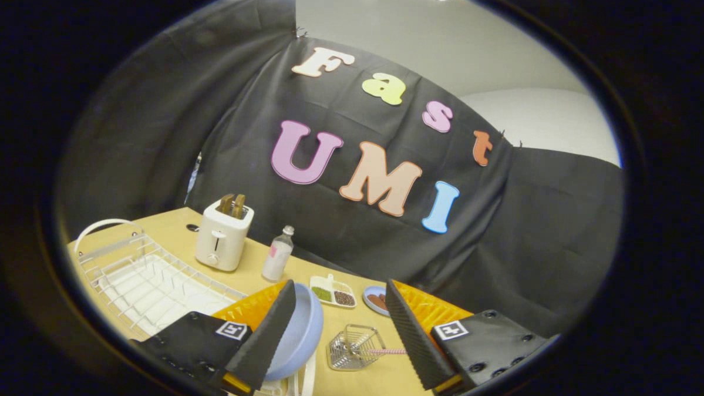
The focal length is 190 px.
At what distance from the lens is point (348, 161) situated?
2.790 ft

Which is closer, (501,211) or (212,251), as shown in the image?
(212,251)

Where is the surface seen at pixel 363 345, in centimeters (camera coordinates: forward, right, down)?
(32.6, 3.2, 40.2)

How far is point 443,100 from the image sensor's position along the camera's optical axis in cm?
95.8

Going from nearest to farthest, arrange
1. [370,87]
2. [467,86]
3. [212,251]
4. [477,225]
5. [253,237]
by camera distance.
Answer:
[212,251] < [253,237] < [370,87] < [477,225] < [467,86]

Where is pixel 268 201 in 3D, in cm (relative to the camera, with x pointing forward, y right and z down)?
(79.9, -37.3, 1.3)

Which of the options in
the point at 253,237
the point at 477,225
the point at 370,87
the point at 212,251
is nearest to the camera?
the point at 212,251

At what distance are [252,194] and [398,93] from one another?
977mm

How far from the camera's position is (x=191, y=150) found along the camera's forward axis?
0.628 meters

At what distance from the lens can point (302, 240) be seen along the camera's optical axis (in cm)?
83.4

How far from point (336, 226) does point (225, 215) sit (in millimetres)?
515

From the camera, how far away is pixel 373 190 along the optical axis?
86.5 centimetres

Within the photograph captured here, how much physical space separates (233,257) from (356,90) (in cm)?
99.7

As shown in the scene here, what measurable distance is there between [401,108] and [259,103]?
28.82 inches

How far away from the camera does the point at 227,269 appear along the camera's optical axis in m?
0.391

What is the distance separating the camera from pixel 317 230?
0.834 meters

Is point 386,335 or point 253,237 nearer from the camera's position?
point 386,335

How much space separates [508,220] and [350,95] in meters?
1.215

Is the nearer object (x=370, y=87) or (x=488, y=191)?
(x=370, y=87)

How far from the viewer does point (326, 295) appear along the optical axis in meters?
0.491

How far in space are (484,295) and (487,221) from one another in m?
0.515

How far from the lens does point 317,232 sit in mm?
835

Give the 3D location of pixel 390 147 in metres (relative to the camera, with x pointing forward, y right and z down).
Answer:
(0.889, 0.188, -0.280)
